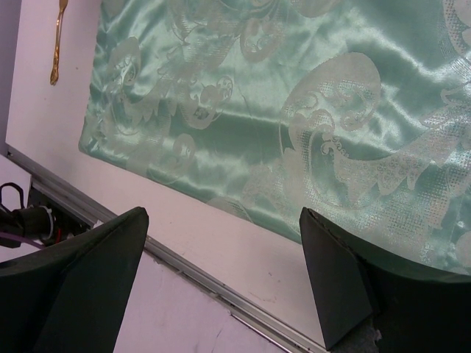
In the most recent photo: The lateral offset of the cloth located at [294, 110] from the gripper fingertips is 7 cm right.
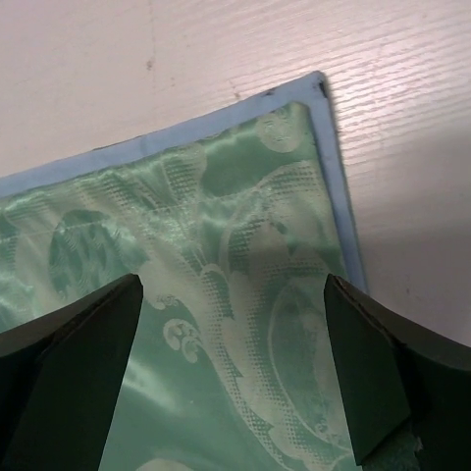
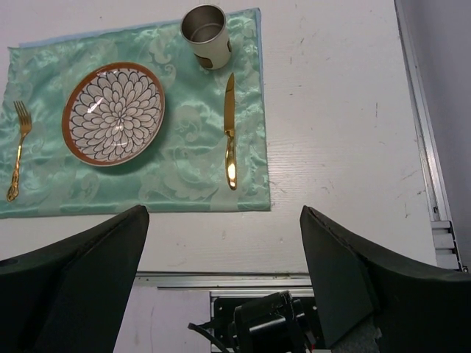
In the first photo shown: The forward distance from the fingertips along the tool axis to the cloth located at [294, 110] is 17 cm.
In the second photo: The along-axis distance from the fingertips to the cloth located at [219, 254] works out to 4 cm.
